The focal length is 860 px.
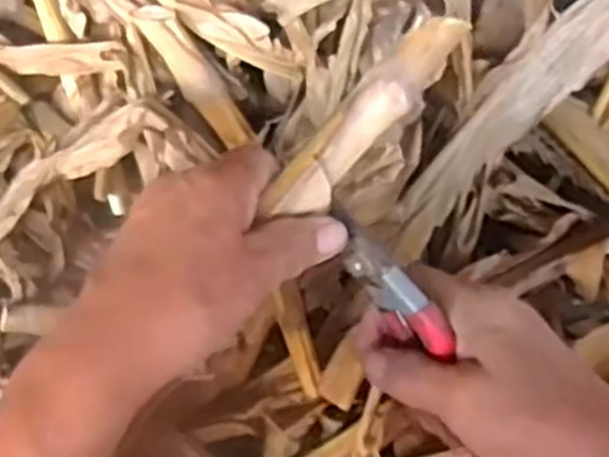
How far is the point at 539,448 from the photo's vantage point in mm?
365

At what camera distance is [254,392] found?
742 millimetres

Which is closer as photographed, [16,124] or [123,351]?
[123,351]

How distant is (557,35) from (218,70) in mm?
271

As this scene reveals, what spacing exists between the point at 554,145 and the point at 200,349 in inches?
20.31

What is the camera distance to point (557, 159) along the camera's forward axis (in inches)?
30.60

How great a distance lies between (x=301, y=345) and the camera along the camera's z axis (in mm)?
682

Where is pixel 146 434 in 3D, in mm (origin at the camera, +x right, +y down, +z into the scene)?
(-131, 170, 709)

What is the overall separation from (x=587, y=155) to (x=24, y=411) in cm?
57.7

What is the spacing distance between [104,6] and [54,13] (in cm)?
4.5

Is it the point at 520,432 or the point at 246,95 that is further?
the point at 246,95

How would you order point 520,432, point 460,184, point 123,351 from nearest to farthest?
point 123,351 → point 520,432 → point 460,184

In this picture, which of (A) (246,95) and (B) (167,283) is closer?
(B) (167,283)

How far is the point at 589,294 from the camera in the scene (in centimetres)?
74.5

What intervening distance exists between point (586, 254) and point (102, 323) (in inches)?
19.89

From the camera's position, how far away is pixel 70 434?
307 mm

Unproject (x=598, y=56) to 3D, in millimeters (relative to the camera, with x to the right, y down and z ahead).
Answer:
(233, -138, 703)

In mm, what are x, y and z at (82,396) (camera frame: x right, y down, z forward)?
(-82, 62, 312)

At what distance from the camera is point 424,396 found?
39.6cm

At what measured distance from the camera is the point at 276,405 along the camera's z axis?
0.723 metres

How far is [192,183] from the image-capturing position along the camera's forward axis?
1.230 ft

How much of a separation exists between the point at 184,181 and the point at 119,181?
1.368 feet

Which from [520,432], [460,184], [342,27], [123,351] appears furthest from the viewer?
[460,184]
